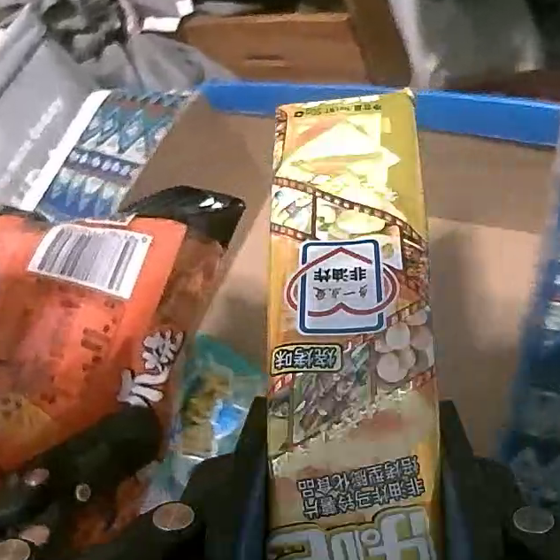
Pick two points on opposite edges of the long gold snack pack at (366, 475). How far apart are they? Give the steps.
Real size: about 3.2 cm
Edge pixels: (269, 475), (441, 475)
Apparent size = 441 - 269 = 172 px
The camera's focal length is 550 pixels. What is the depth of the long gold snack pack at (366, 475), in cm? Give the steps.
Distance from the camera = focal length * real size / apparent size = 550 * 3.2 / 172 = 10.2 cm
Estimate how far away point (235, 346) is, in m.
0.354
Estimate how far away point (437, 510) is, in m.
0.092
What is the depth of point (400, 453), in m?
0.097
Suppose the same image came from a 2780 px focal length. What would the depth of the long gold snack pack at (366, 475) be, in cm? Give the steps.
Distance from the camera = focal length * real size / apparent size = 2780 * 3.2 / 172 = 51.7 cm
